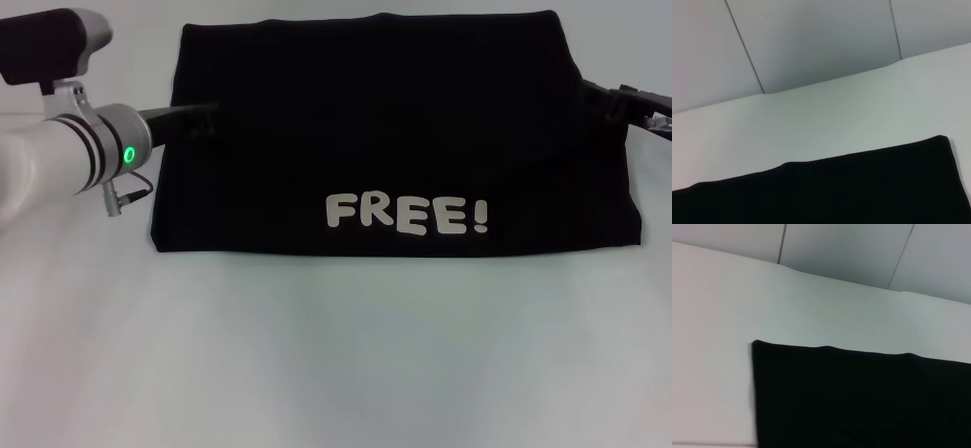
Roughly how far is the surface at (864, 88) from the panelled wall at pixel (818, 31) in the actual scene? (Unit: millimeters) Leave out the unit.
218
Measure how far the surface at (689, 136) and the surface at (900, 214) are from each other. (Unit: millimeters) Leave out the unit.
592
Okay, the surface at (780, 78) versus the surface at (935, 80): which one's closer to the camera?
surface at (935, 80)
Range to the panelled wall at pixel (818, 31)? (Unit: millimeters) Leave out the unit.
854
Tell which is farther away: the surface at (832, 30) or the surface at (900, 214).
surface at (832, 30)
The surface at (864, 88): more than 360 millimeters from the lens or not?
yes
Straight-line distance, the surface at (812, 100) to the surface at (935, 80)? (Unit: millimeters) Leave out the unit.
267
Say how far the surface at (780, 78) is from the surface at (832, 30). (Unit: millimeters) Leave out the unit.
193
